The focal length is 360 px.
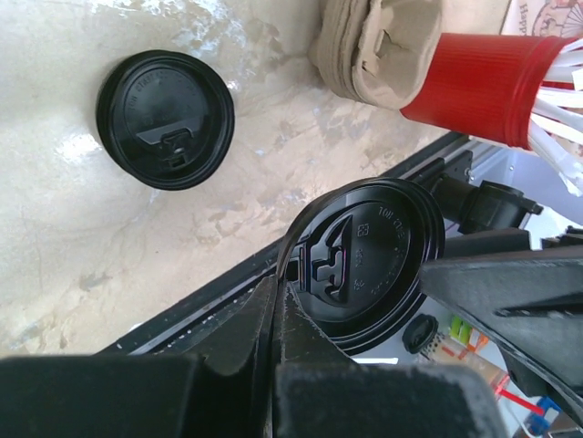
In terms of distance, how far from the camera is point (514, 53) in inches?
13.09

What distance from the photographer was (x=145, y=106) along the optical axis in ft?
0.765

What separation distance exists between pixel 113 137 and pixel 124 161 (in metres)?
0.016

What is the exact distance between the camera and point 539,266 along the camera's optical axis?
0.466 ft

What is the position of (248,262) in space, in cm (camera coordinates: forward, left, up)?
(39.3, 5.4, -4.5)

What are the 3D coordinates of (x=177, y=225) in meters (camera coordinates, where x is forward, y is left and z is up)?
(0.319, 0.108, -0.004)

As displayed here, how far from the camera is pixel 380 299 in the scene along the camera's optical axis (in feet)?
0.635

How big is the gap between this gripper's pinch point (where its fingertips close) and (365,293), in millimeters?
62

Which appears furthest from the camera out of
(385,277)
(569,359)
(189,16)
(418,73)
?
(418,73)

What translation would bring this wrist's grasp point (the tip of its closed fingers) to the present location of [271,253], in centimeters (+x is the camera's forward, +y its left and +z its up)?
(26.1, 2.2, -1.2)

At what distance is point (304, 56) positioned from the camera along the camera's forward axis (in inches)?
12.95

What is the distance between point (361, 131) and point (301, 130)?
0.092 metres

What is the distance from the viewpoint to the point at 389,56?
1.077ft

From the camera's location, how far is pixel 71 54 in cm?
22.2

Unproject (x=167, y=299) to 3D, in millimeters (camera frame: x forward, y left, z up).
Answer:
(346, 127, -76)

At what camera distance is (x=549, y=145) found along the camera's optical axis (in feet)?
1.081

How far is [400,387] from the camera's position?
0.103 ft

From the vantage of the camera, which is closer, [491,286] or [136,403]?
[136,403]

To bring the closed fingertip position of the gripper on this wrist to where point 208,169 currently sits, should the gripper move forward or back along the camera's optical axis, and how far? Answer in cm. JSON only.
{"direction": "forward", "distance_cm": 12.7}

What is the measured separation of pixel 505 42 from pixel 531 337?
0.320 m

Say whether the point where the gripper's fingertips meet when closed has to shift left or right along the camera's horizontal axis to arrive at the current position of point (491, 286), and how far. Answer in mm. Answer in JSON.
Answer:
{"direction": "right", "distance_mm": 90}

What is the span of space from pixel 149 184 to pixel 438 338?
1.856 ft

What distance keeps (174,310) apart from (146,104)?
8.22 inches

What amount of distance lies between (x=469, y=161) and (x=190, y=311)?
0.509 metres

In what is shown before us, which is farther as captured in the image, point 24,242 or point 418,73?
point 418,73

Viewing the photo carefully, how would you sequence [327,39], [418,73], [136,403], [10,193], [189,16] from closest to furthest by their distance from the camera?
[136,403], [10,193], [189,16], [327,39], [418,73]

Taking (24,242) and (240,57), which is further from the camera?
(240,57)
